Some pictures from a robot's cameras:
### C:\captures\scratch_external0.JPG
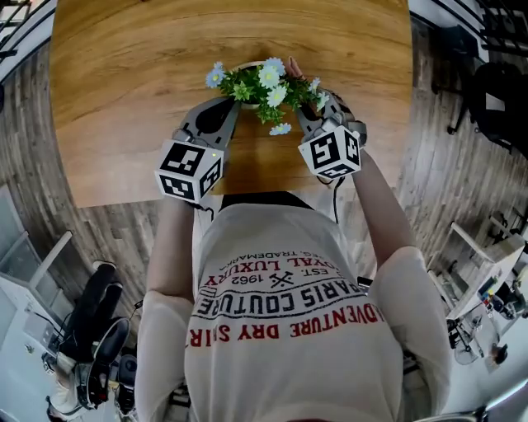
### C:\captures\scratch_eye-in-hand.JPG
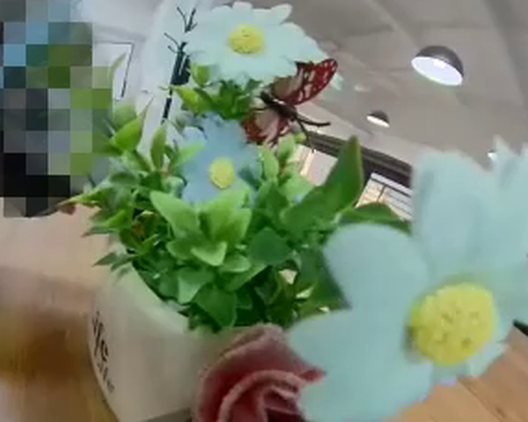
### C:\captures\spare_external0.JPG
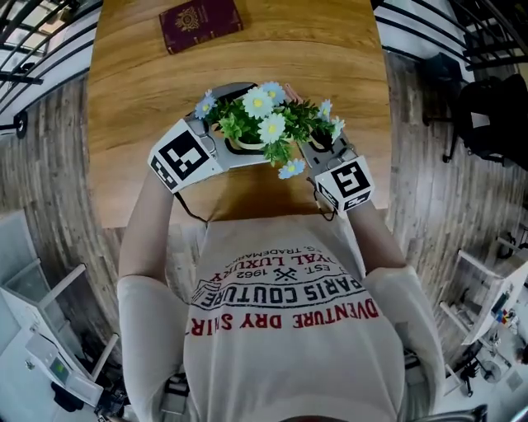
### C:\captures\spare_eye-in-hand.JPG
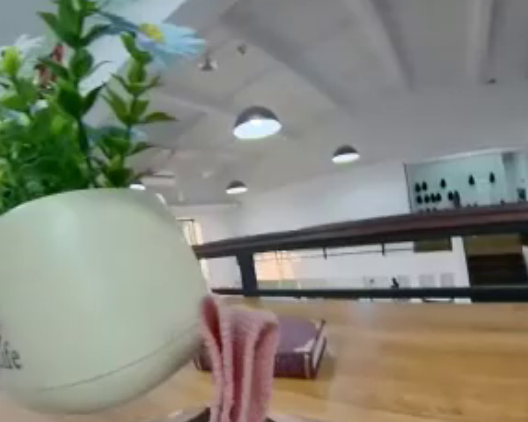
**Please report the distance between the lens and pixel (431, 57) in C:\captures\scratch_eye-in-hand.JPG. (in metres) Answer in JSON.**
{"estimate_m": 2.30}

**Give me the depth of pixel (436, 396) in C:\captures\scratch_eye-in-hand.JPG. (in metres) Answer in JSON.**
{"estimate_m": 0.19}

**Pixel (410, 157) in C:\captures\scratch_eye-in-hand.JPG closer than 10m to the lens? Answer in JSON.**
{"estimate": true}

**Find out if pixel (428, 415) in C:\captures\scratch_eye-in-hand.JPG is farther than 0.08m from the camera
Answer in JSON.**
{"estimate": true}

